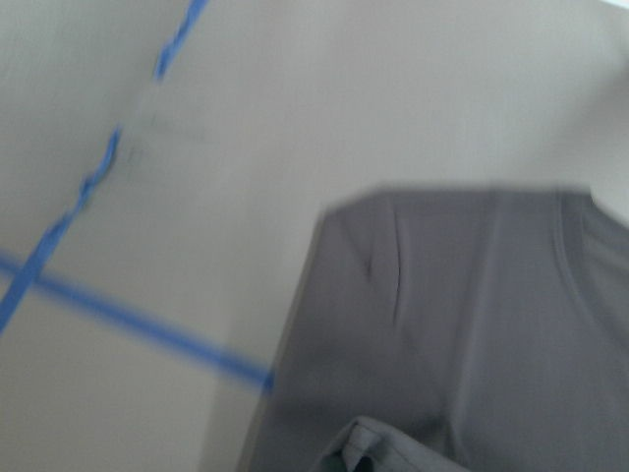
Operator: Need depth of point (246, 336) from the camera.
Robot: 264 millimetres
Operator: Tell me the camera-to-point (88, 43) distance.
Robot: 303 millimetres
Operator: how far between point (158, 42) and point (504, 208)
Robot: 266 millimetres
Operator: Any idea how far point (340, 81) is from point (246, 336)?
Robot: 193 millimetres
